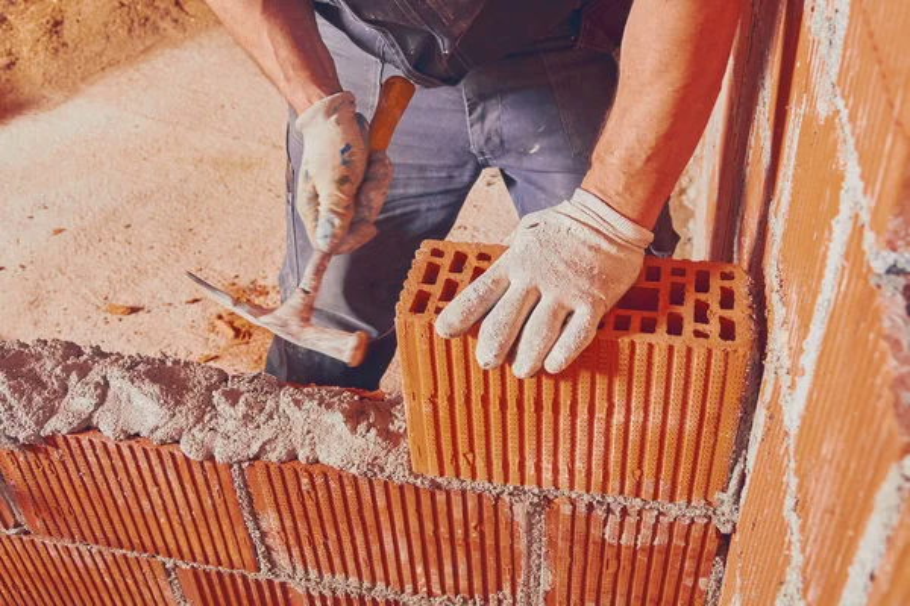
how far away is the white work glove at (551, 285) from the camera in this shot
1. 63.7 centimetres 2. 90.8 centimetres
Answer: 2
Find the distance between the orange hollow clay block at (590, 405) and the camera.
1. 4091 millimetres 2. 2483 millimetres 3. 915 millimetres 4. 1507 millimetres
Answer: 3
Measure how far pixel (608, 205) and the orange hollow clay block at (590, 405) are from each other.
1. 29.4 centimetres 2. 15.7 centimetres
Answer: 2
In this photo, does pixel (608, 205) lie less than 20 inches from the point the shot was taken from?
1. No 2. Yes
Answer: 1
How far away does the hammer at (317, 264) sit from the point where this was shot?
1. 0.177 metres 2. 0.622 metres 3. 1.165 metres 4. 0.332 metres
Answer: 3
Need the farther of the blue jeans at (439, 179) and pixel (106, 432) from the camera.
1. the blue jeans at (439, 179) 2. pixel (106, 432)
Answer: 1
